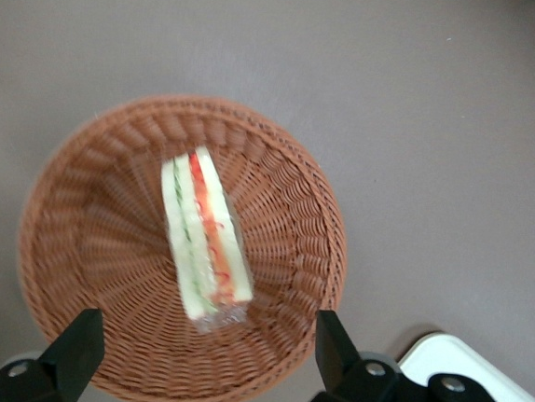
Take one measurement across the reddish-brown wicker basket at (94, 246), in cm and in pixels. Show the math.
True size ≈ 28.7 cm
Edge pixels: (69, 139), (299, 364)
Size in pixels = sqrt((299 - 69)^2 + (364 - 139)^2) = 322 px
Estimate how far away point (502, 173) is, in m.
0.382
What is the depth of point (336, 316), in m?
0.138
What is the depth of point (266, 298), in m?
0.373
